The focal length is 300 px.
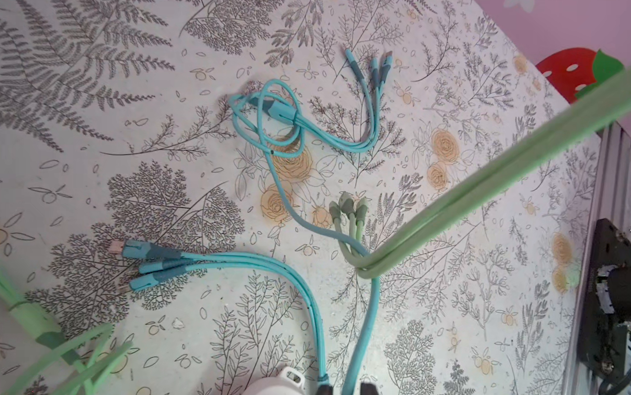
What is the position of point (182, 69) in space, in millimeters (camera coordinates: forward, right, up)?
(264, -104, 93)

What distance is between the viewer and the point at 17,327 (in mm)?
185

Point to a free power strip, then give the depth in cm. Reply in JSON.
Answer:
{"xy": [277, 392], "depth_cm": 18.5}

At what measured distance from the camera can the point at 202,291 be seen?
218 mm

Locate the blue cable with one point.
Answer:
[353, 364]

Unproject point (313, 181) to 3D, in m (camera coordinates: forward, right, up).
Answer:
(0.270, -0.001, 0.012)

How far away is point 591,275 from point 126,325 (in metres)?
0.496

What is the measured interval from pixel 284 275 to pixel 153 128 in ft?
0.459

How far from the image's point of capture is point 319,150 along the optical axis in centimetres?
28.1

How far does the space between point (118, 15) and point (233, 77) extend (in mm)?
88

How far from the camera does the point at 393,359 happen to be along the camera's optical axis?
24.2 centimetres

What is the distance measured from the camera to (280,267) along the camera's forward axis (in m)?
0.224

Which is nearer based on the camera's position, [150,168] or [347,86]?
[150,168]

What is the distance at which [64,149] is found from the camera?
0.725ft

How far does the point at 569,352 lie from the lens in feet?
0.997

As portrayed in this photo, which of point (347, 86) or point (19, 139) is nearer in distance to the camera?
point (19, 139)

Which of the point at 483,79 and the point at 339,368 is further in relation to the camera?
the point at 483,79

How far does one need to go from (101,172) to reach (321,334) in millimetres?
184

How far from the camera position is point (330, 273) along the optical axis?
0.248 m
